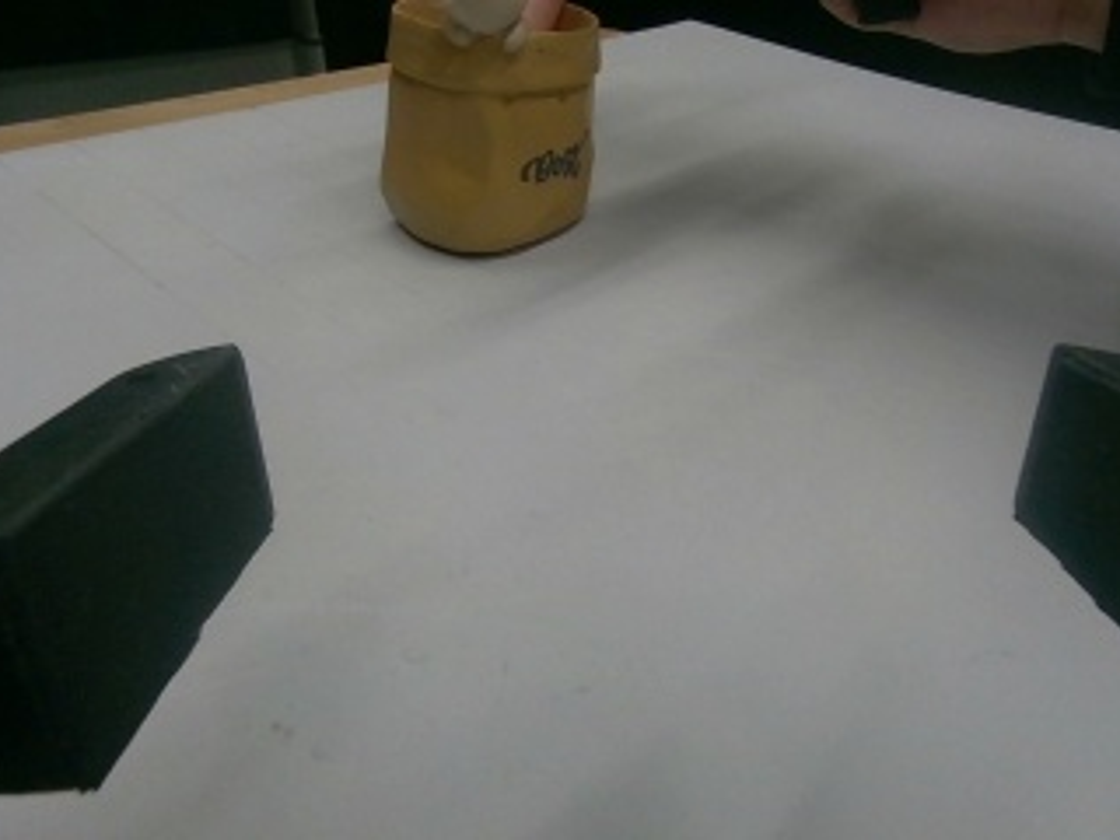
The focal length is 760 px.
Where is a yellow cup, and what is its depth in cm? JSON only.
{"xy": [488, 148], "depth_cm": 26.4}
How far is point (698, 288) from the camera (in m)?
0.287
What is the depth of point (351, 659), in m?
0.152
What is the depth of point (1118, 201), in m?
0.398
